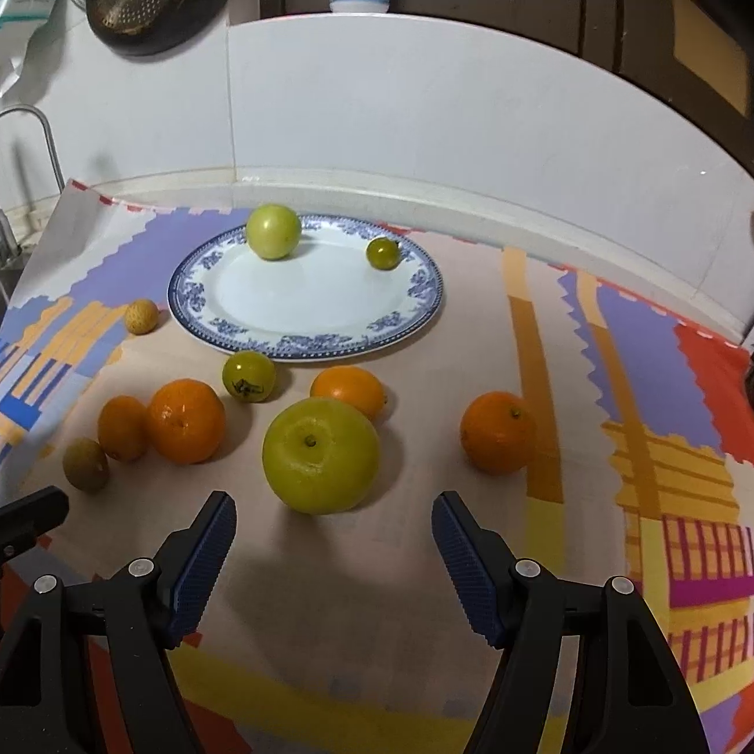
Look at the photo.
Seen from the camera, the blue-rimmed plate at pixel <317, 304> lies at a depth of 25.6 cm.
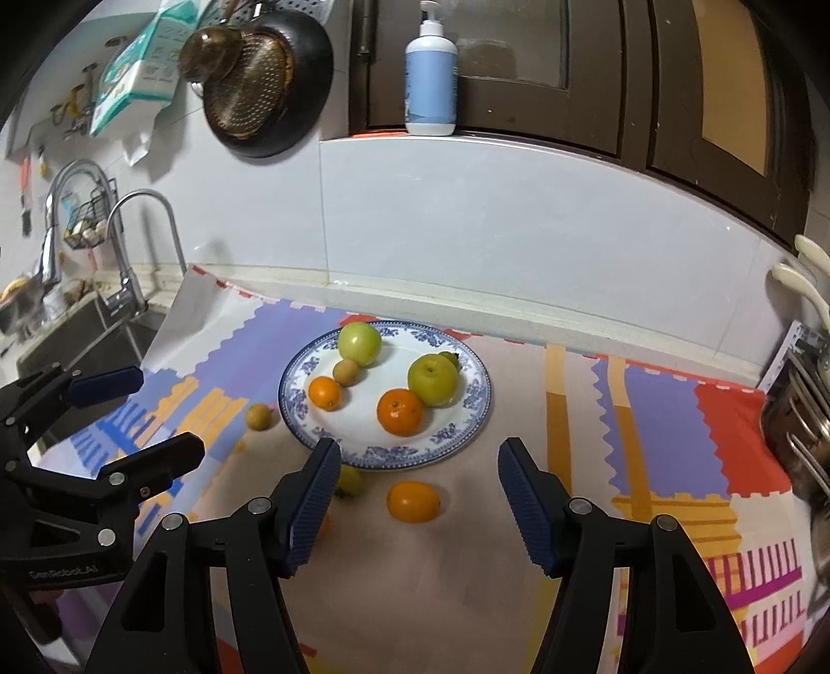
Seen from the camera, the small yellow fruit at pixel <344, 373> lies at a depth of 32.0 cm.
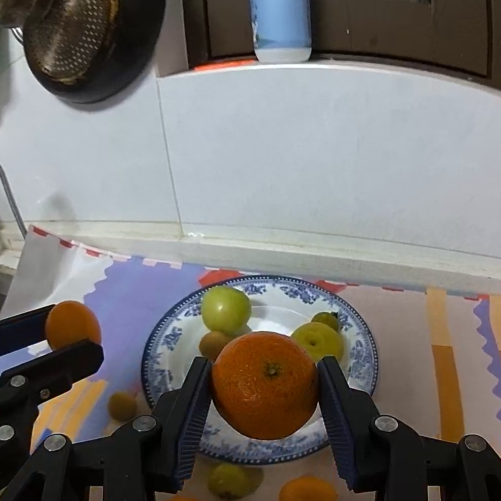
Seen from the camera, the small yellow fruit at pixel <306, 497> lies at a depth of 16.3 cm.
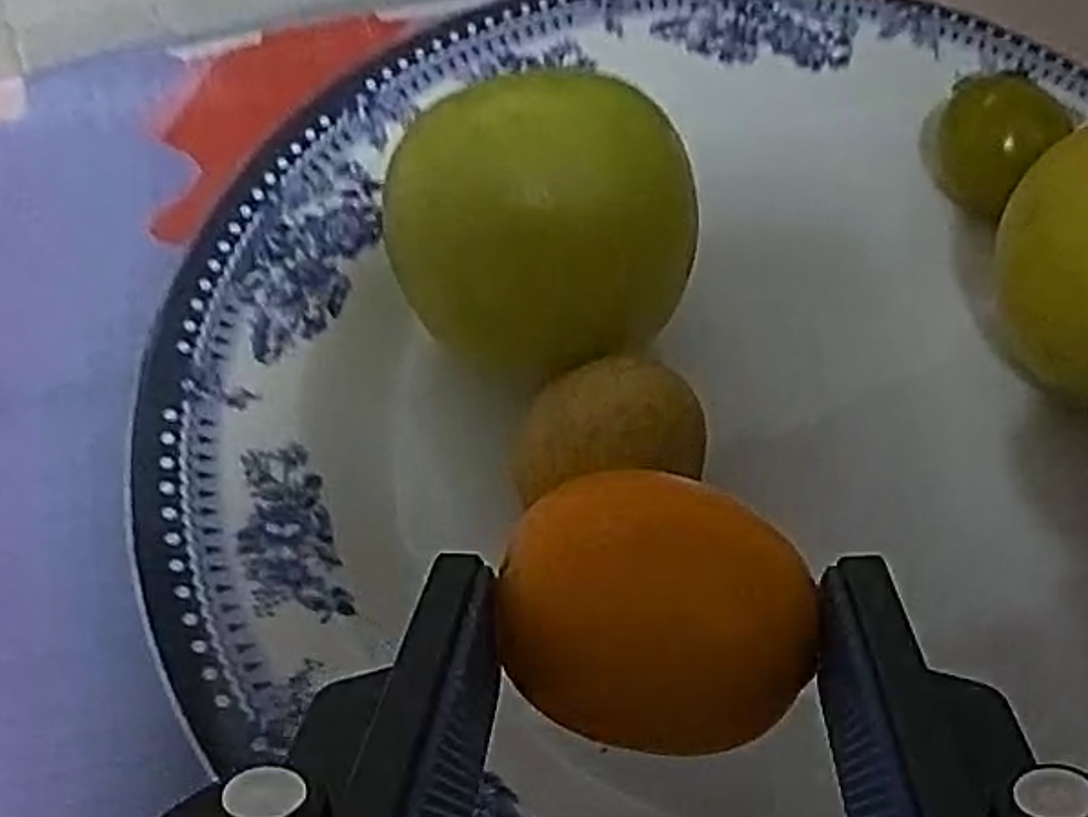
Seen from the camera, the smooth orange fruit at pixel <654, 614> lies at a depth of 10.3 cm.
